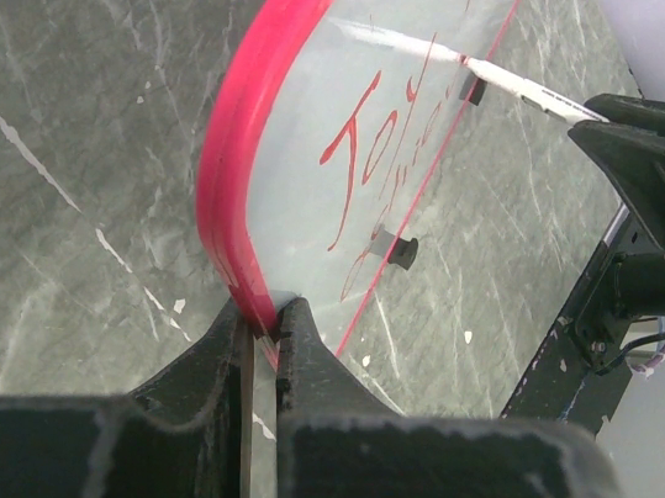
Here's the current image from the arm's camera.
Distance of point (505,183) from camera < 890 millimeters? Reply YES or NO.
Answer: YES
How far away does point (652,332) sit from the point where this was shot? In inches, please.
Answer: Somewhere near 22.8 inches.
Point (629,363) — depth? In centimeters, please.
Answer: Its depth is about 57.5 centimeters.
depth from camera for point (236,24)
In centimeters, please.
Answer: It's about 34.1 centimeters away.
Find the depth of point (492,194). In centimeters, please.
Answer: It's 47.7 centimeters away.
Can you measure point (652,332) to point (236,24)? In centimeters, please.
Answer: 51.9 centimeters
